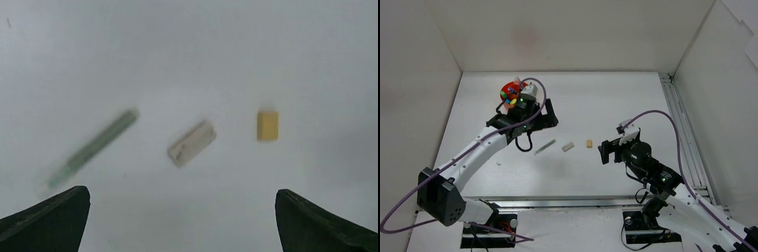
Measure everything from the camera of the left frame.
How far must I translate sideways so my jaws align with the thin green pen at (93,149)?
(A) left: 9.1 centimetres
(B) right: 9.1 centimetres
(A) left: 9.1 centimetres
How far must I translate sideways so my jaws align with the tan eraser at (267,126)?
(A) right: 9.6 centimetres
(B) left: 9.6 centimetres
(A) right: 9.6 centimetres
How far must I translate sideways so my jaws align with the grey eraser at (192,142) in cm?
right: 0.6 centimetres
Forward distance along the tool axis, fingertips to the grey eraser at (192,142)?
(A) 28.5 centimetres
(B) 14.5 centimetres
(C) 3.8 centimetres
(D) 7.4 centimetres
(B) 14.5 centimetres
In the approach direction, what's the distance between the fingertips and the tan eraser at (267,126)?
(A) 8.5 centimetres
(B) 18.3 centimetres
(B) 18.3 centimetres
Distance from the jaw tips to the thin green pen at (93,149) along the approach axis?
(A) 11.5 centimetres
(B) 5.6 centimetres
(A) 11.5 centimetres
